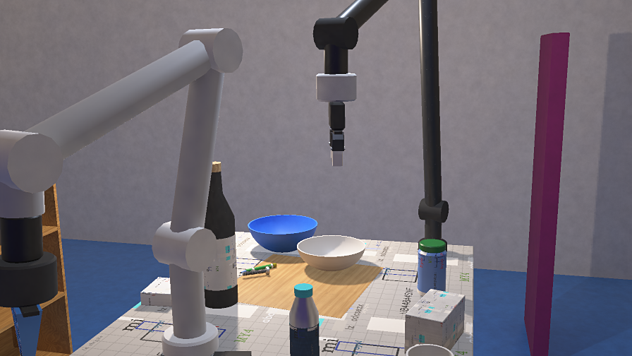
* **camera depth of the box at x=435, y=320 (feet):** 3
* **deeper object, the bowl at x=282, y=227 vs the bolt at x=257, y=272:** bowl
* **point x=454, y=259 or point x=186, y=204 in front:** point x=186, y=204
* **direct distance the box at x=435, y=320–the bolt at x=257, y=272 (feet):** 2
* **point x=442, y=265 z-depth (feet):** 4
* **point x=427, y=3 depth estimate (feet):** 5
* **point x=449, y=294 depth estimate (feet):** 4
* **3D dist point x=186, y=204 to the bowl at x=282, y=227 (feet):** 2
